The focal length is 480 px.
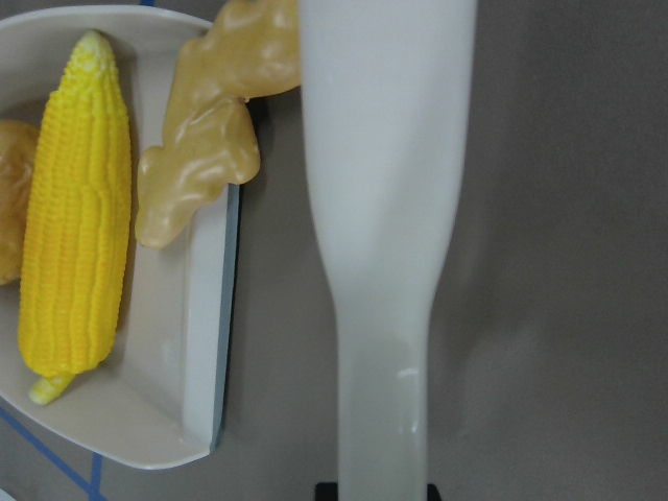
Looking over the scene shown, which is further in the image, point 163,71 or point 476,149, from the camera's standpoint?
point 163,71

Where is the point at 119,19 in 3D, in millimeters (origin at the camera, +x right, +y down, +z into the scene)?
(-98, -105, 219)

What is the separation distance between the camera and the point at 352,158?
0.12 m

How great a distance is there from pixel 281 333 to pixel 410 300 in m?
0.14

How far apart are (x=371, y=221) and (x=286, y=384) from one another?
160 mm

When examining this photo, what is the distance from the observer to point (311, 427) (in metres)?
0.25

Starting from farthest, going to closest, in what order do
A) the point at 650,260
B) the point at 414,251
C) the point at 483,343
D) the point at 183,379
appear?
the point at 183,379, the point at 483,343, the point at 650,260, the point at 414,251

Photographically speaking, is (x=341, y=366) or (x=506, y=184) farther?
(x=506, y=184)

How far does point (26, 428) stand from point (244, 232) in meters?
0.31

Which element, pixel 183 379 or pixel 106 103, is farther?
pixel 183 379

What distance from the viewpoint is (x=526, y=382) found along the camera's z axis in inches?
7.65

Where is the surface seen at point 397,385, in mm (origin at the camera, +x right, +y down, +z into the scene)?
(16, 35, 123)

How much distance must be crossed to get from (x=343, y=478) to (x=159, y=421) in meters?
0.20

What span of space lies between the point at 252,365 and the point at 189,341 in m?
0.04

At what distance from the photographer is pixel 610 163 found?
0.17 metres

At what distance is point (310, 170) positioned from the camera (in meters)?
0.13

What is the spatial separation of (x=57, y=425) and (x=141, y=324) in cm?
7.1

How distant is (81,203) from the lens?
0.819 feet

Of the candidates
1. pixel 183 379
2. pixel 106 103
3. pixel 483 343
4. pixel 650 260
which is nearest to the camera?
pixel 650 260

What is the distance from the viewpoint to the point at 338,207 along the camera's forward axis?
123 mm

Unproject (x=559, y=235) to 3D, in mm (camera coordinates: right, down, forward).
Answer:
(83, -5, 179)

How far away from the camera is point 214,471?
29.6 centimetres

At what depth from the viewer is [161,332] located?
28.8cm
